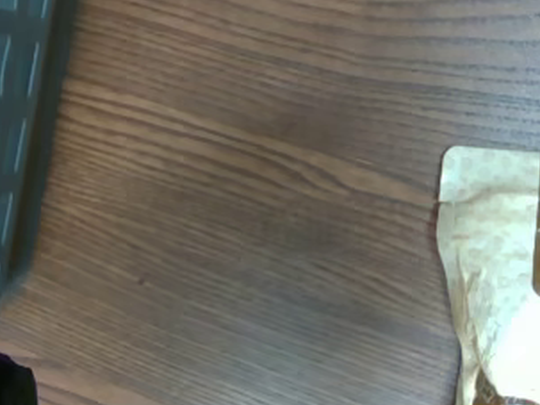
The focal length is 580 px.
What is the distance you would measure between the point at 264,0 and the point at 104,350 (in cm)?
21.3

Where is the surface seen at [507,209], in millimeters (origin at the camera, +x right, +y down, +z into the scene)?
(107, 3, 256)

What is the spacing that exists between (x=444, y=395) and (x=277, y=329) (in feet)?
0.30

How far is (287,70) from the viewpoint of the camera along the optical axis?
28.9cm

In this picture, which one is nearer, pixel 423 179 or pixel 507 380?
pixel 507 380

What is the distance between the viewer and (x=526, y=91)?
26.2cm

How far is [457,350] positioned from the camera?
0.29m

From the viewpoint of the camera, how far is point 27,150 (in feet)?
0.94

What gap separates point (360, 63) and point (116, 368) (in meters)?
0.22

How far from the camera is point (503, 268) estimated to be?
25.0 cm

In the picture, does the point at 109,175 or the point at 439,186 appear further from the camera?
the point at 109,175

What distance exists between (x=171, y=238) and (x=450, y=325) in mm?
152

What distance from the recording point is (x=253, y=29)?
291 millimetres

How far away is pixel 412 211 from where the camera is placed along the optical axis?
28.4 cm

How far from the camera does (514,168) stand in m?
0.26

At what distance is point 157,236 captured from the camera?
0.32 m

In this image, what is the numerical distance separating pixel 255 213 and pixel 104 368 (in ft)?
0.43

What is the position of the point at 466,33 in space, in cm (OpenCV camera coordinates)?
(9.3, -8.0, 26.5)

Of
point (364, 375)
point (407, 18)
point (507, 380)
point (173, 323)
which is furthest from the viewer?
point (173, 323)

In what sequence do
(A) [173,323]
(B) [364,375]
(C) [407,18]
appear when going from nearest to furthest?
(C) [407,18]
(B) [364,375]
(A) [173,323]

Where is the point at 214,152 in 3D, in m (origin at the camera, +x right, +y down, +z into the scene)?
(-0.028, -0.026, 0.305)

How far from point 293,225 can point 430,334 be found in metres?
0.09

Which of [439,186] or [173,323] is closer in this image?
[439,186]
